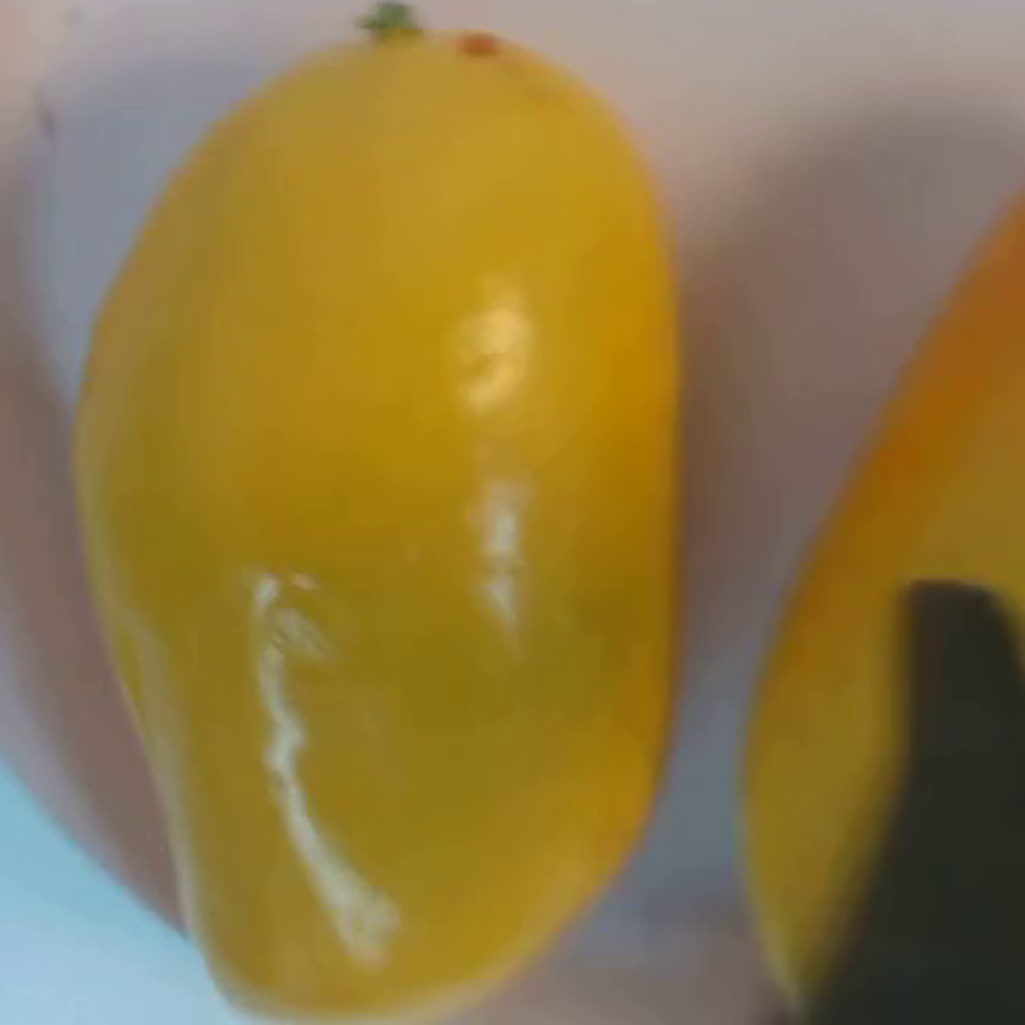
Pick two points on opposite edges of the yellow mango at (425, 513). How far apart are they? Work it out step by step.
Actual span ~ 6.3 cm
Edges: (82, 513), (673, 513)
Apparent span = 673 - 82 = 591 px
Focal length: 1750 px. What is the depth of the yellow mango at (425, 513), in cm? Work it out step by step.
Depth = focal length * actual span / apparent span = 1750 * 6.3 / 591 = 18.7 cm
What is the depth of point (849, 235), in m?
0.22
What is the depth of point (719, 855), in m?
0.24
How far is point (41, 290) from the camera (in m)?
0.23
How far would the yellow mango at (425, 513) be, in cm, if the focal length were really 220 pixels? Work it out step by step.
Depth = focal length * actual span / apparent span = 220 * 6.3 / 591 = 2.3 cm
